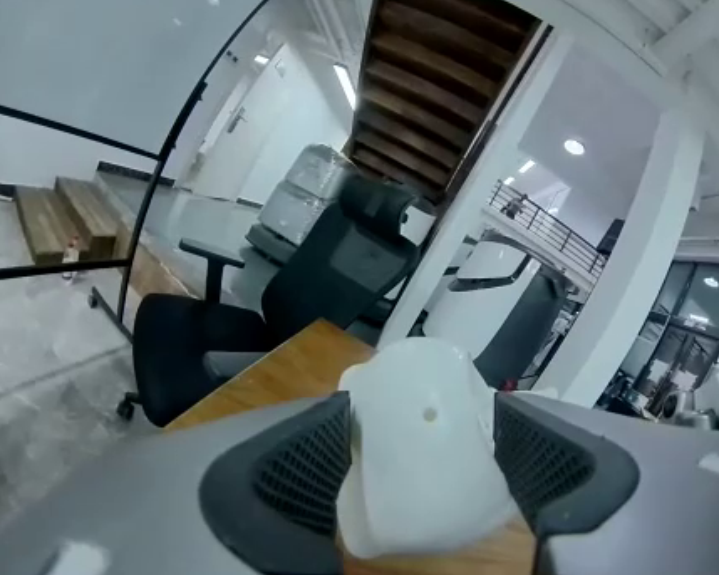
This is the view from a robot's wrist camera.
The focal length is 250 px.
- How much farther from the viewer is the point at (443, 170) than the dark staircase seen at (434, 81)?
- 0.73 meters.
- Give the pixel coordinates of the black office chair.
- (309, 290)
